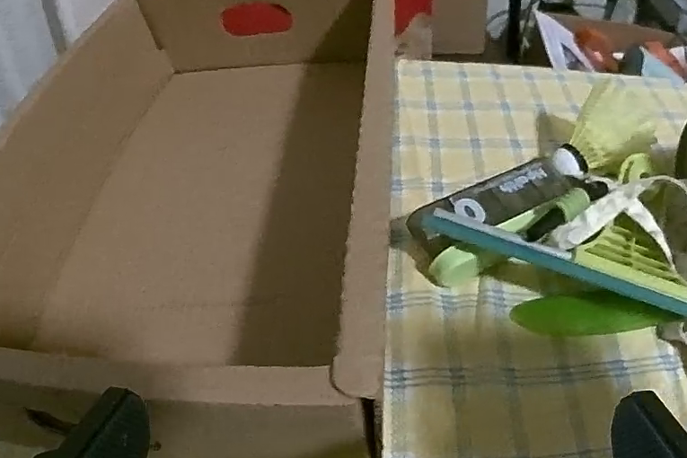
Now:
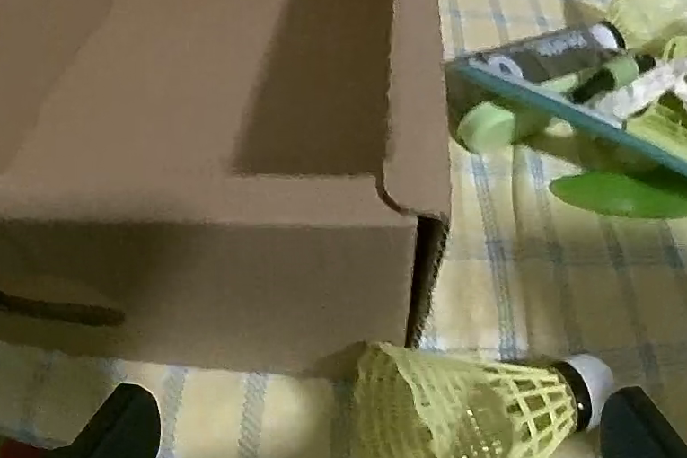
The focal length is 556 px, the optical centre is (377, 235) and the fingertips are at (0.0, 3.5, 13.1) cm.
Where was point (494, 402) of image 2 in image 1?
out of view
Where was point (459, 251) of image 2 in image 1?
[425, 379]
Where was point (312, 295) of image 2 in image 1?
[294, 440]
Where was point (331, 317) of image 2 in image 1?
[309, 453]
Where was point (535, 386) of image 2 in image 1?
out of view
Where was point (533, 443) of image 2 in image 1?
out of view
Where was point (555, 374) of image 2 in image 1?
out of view
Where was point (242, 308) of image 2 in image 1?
[244, 445]
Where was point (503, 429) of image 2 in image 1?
out of view
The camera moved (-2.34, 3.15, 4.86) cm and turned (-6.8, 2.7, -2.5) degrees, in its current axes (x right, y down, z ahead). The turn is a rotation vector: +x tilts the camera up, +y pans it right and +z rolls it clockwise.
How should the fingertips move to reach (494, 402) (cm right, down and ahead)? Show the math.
Same point in image 1: out of view, so can't triangulate
Estimated depth ≈ 13.8 cm
Right of the camera ≈ 3.0 cm
Down from the camera ≈ 4.3 cm
Offset = (right, down, depth) - fingertips = (3.0, 4.3, 13.8) - (0.0, 3.5, 13.1) = (3.0, 0.8, 0.7) cm
Between the fingers? maybe
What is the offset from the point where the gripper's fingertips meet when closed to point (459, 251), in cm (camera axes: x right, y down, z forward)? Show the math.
Same point in image 1: (425, 379)
Lens distortion: small
Without the rotation = (425, 379) rotated by (6.8, -2.7, 2.5) degrees = (393, 311)
Parallax in x = 393 - 459 = -66 px
Pixels from centre = 393 - 377 = 16 px
Depth = (focal length × move right - pixels from centre × move ahead) / parallax = (556 × (-2.34) - 16 × 4.86) / (-66) = (-1301.04 - 77.76) / (-66) = -1378.8 / (-66) = 20.9 cm
Right of the camera = (x - centre x) × depth / focal length = (459 - 377) × 20.9 / 556 = 3.1 cm
Down from the camera = (y - centre y) × depth / focal length = (251 - 235) × 20.9 / 556 = 0.6 cm
Offset = (right, down, depth) - fingertips = (3.1, 0.6, 20.9) - (0.0, 3.5, 13.1) = (3.1, -2.9, 7.8) cm
Between the fingers? no
